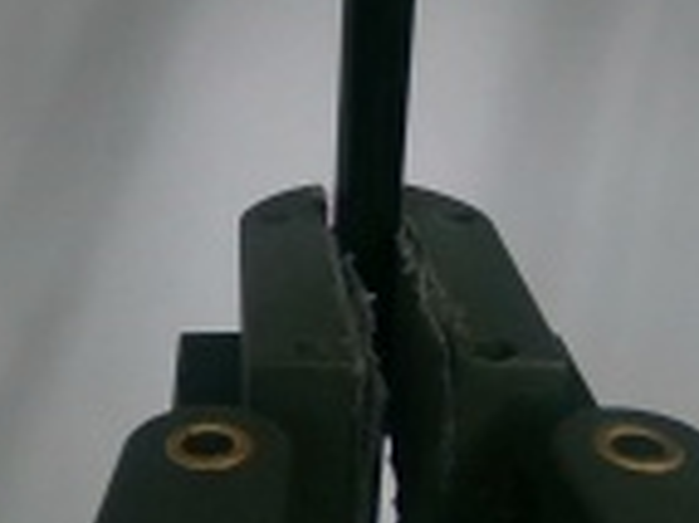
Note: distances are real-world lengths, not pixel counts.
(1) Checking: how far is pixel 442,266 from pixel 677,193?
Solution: 14.3 centimetres
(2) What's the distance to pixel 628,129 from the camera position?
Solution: 23.3 centimetres
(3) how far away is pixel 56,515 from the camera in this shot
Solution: 18.4 centimetres
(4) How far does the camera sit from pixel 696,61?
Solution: 24.3 centimetres
